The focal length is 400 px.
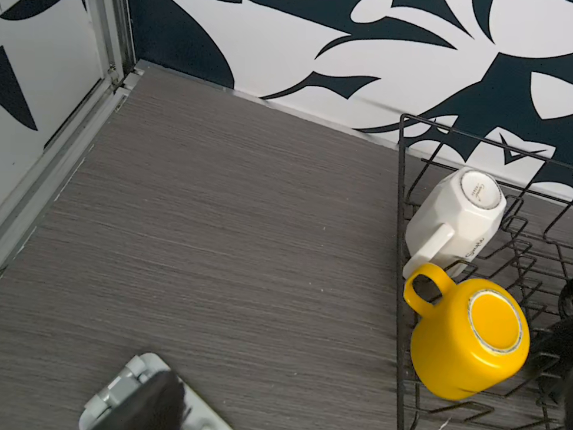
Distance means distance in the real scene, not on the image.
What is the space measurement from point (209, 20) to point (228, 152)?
6.55 inches

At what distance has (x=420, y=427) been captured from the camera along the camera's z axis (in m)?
0.39

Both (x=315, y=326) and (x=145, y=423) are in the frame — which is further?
(x=315, y=326)

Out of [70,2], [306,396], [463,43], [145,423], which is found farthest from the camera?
[70,2]

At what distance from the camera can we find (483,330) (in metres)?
0.31

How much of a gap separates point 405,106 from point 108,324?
43.4 centimetres

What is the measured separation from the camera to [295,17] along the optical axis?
19.39 inches

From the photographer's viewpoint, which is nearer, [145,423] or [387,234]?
[145,423]

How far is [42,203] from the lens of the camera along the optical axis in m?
0.47

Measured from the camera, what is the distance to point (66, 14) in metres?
0.49

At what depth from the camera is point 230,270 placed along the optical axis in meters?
0.45

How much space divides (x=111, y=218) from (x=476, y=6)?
1.531 ft

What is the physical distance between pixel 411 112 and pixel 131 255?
1.317ft

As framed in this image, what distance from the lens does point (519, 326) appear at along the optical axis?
1.039 feet

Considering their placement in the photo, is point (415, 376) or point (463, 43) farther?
point (463, 43)

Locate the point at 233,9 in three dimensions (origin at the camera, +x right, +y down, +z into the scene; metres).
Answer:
(-0.065, -0.247, 0.506)

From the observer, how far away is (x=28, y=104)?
1.599ft

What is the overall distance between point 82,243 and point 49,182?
0.10 metres

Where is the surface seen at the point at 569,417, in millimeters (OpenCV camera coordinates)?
(61, 41, 79)

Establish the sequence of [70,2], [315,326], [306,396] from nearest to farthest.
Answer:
[306,396], [315,326], [70,2]

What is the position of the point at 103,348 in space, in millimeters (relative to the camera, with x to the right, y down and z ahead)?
(-151, 105, 396)

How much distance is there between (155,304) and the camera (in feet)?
1.38

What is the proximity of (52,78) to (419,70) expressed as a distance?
0.45 m
